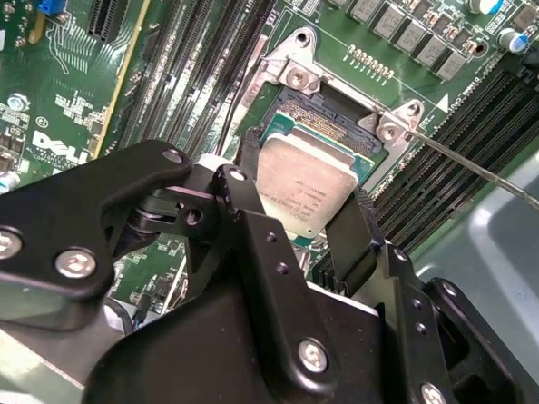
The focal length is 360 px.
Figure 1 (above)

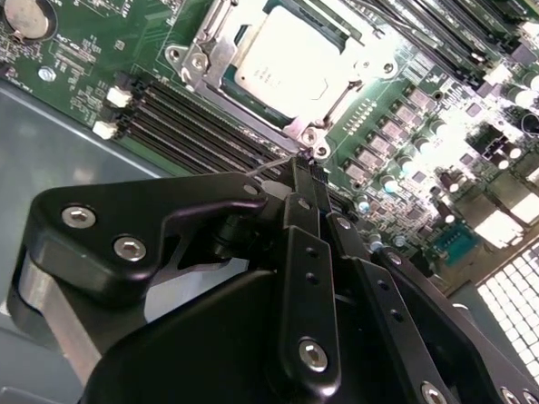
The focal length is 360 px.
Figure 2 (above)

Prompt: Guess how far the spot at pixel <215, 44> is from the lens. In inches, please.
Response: 6.8 in

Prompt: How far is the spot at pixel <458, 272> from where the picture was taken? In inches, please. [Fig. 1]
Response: 6.9 in

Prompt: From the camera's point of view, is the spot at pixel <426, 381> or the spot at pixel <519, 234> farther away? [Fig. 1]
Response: The spot at pixel <519, 234>

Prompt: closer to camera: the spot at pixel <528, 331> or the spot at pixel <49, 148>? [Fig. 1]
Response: The spot at pixel <528, 331>

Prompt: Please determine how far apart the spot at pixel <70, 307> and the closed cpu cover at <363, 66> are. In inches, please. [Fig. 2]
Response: 6.4 in

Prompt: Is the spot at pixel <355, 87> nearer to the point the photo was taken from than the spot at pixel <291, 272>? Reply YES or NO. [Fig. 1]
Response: NO

